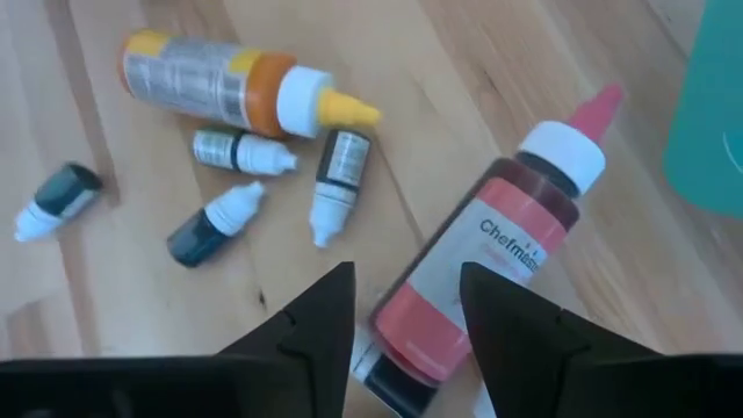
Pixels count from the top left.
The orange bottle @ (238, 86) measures 1.2 in across.
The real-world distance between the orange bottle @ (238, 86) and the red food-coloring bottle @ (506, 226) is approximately 4.5 in.
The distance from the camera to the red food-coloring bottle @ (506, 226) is 4.7 in.
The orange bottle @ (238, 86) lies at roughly 5.9 in from the camera.
